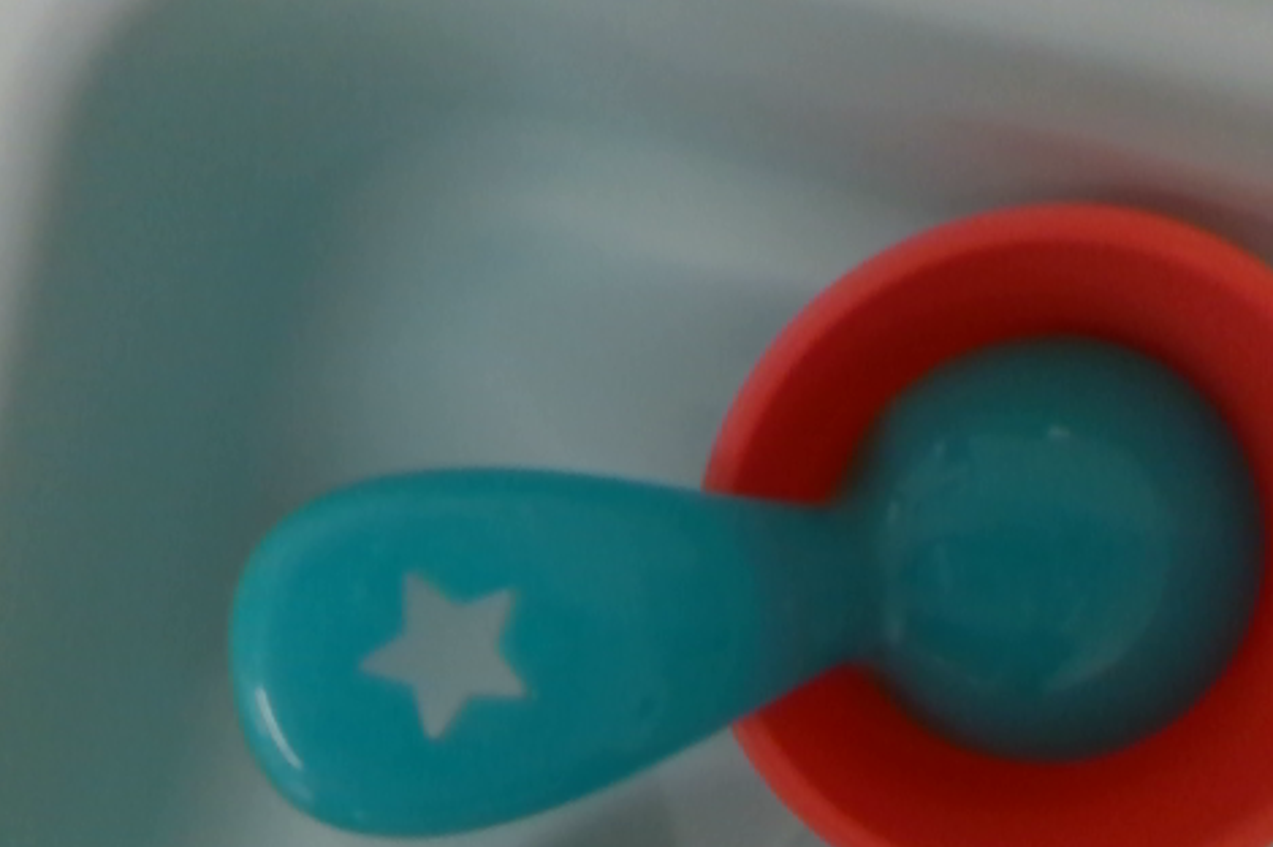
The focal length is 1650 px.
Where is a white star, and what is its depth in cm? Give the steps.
Location: (446, 655)
Edges: (433, 738), (457, 601)
Apparent size = √((457 - 433)² + (738 - 601)²) = 139 px
Physical size ≈ 1.0 cm
Depth = focal length · physical size / apparent size = 1650 · 1.0 / 139 = 11.9 cm
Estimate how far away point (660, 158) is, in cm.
17.2
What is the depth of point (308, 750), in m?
0.122
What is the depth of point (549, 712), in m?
0.125
